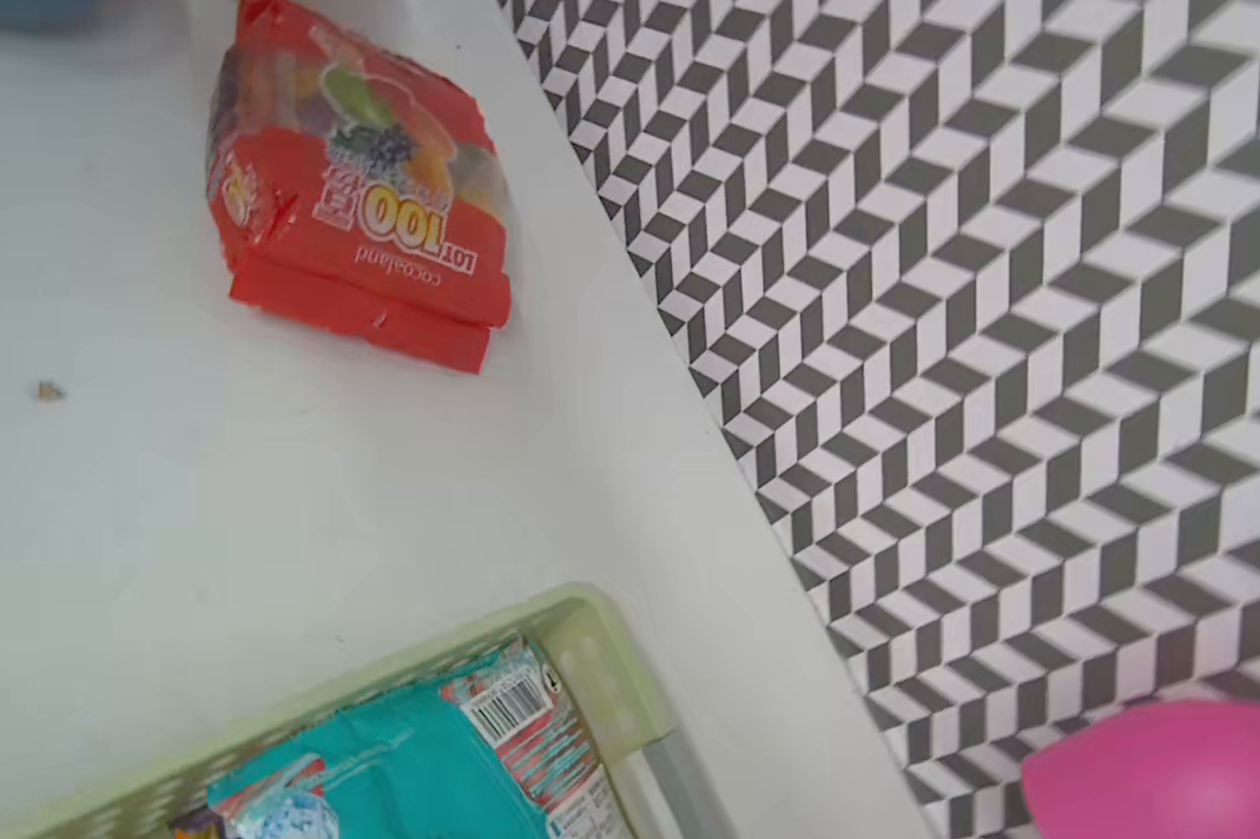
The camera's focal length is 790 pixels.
The width of the red bag @ (351, 159) is 5.6 in.
From the lens, the red bag @ (351, 159) is about 14.5 in away.
Seen from the camera, the teal candy bag @ (437, 812) lies at a depth of 10.1 in.
